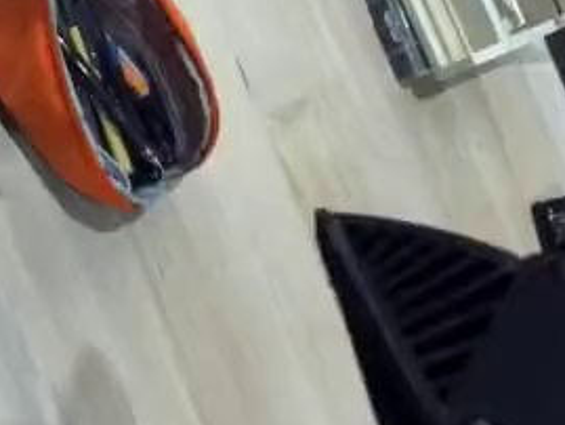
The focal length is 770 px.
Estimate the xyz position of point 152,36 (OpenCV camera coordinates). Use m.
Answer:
(-0.084, -0.114, 0.491)

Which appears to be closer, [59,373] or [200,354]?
[59,373]

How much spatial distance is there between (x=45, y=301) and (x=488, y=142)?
1.363ft

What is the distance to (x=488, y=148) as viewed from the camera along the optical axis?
2.338 ft

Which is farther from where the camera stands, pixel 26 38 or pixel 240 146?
pixel 240 146

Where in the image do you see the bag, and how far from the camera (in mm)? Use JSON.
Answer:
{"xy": [11, 9], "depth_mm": 460}

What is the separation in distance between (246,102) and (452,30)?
0.579 ft

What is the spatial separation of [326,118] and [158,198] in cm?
16.3

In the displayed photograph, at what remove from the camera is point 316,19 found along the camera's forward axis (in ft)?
2.111

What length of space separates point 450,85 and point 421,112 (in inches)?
1.62

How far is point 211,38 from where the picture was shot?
0.592 m

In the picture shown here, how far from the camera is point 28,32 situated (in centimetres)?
46.1

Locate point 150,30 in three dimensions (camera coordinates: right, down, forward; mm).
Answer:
(-86, -119, 490)

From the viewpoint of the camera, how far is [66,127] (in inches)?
18.42

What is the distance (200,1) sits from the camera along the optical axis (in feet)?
1.943

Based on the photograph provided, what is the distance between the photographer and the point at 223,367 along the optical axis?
55.4cm

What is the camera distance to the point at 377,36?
0.671 metres

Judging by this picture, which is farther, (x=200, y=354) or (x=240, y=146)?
(x=240, y=146)
